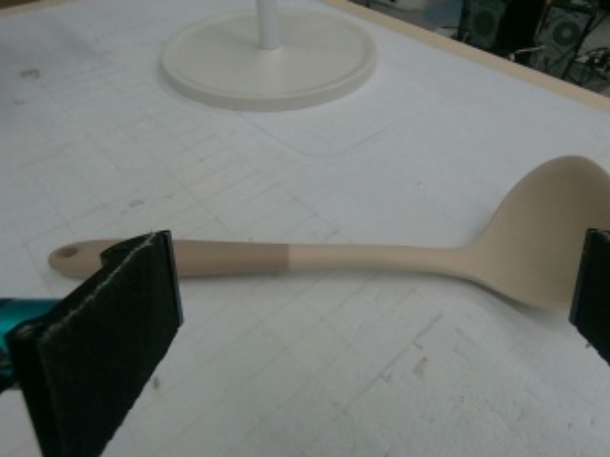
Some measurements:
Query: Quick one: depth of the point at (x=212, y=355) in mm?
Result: 188
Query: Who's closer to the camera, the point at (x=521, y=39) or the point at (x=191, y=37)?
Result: point at (x=191, y=37)
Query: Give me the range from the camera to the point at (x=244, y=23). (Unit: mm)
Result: 448
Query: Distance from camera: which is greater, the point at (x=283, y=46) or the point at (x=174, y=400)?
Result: point at (x=283, y=46)
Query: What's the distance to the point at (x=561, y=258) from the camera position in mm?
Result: 199
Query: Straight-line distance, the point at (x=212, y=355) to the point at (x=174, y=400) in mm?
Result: 24
